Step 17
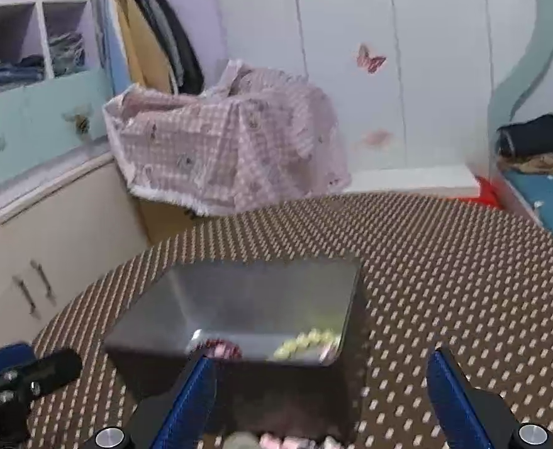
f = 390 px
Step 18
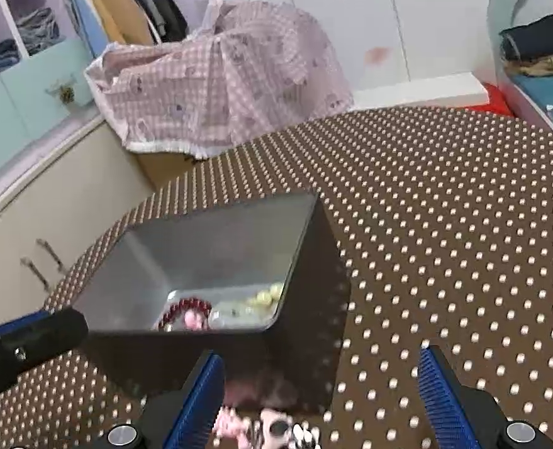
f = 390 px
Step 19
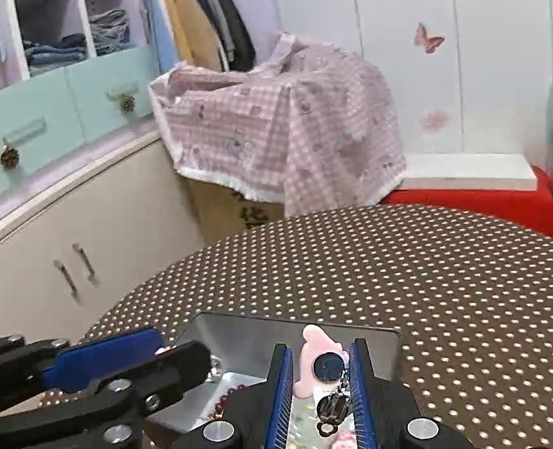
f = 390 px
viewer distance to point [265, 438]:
0.07 m
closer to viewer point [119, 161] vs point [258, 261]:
point [258, 261]
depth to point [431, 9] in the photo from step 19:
1.31 m
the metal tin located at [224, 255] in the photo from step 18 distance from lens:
0.25 m
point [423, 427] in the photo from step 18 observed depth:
0.14 m
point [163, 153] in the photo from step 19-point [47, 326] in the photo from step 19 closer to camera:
point [47, 326] in the photo from step 19
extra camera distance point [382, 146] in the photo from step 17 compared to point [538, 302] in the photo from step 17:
1.42 m
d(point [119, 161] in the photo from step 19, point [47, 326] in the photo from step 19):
0.48 m
